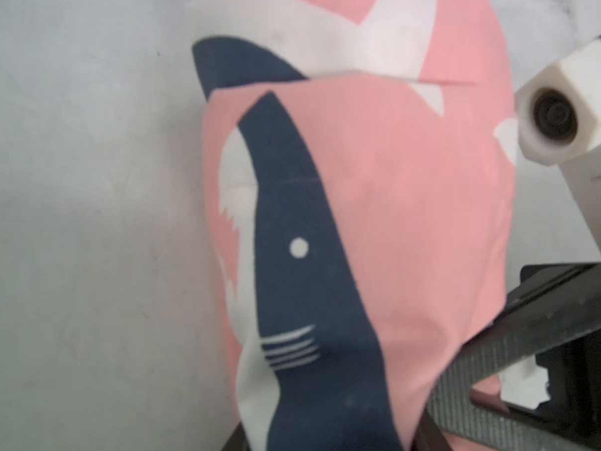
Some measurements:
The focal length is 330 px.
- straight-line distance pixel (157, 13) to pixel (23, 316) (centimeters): 8.6
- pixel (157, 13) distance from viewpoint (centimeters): 10.4
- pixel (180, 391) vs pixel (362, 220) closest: pixel (362, 220)
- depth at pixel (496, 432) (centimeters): 8.5
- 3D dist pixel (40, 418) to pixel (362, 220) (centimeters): 8.2
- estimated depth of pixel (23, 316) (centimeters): 7.8
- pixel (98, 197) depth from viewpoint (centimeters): 8.9
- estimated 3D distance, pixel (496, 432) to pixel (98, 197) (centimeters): 11.8
